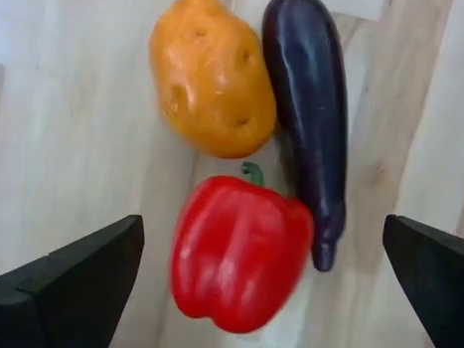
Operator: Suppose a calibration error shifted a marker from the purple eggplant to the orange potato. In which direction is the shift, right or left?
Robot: left
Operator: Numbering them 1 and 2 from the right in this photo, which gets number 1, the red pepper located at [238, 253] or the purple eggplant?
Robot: the purple eggplant
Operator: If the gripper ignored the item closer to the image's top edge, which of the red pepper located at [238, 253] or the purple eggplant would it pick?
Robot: the red pepper
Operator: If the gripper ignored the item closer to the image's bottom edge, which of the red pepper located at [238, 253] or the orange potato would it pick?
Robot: the orange potato
